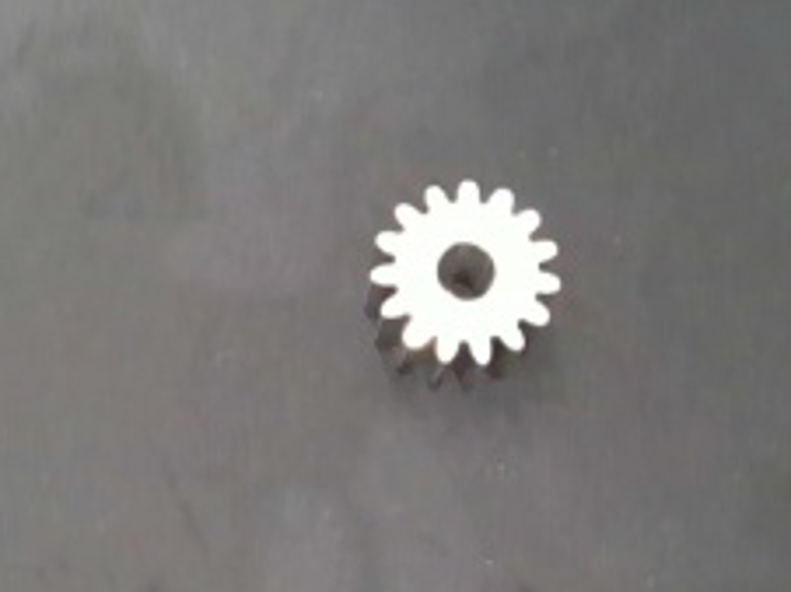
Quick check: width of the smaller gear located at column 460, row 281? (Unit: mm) 46 mm
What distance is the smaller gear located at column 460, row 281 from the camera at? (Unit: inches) 12.7 in
